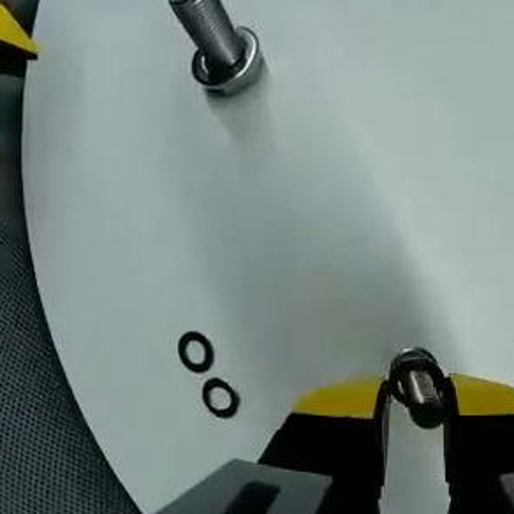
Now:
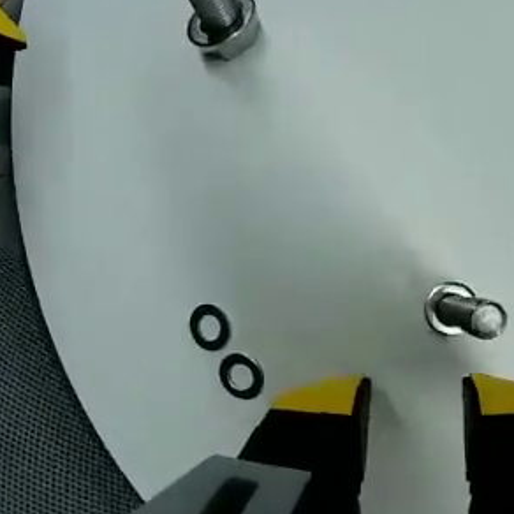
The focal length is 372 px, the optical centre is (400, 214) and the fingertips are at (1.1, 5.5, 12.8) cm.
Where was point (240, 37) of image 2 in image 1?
[242, 77]
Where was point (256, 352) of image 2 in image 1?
[238, 375]
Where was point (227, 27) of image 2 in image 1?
[231, 66]
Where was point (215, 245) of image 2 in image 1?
[207, 278]
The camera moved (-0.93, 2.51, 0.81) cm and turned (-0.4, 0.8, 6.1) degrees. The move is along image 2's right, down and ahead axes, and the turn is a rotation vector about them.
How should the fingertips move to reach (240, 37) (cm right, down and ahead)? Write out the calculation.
Match in image 1: (242, 77)
Lens distortion: too large to triangulate
Estimated depth ≈ 14.8 cm
Right of the camera ≈ -7.5 cm
Down from the camera ≈ -8.3 cm
From the fingertips = (right, down, depth) - fingertips = (-7.5, -8.3, 14.8) - (1.1, 5.5, 12.8) = (-8.6, -13.8, 2.0) cm
Would closing now pinch that exact spot? no
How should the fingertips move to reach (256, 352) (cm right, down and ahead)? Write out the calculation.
Match in image 1: (238, 375)
Lens distortion: too large to triangulate
Estimated depth ≈ 13.3 cm
Right of the camera ≈ -5.7 cm
Down from the camera ≈ 5.5 cm
From the fingertips = (right, down, depth) - fingertips = (-5.7, 5.5, 13.3) - (1.1, 5.5, 12.8) = (-6.8, 0.0, 0.5) cm
Would closing now pinch that exact spot? no
